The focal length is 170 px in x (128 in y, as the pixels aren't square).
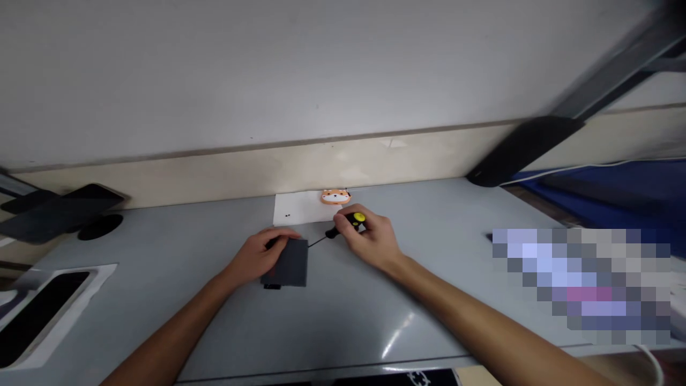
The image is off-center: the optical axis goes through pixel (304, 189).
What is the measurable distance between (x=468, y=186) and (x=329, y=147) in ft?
1.27

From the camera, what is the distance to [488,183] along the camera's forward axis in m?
0.42

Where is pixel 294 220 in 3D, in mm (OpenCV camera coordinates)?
(-24, 95, 384)

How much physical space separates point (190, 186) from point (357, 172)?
1.406 feet

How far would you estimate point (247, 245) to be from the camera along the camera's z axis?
289 mm

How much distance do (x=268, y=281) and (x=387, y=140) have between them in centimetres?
41.4

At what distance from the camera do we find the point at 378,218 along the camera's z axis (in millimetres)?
228

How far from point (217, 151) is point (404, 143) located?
390 mm

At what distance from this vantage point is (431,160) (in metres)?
0.40

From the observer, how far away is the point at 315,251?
0.32 m

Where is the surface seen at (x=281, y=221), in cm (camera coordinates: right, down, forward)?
(-5.5, 9.7, 38.6)

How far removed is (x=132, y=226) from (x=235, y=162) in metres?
0.34

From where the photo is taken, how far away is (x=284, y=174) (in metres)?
0.41

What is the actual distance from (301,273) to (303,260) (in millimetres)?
25

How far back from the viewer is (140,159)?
343mm

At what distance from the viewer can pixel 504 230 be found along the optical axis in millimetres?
320

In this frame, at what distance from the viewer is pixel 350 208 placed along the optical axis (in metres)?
0.24

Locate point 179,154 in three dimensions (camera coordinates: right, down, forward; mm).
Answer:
(-255, -94, 340)
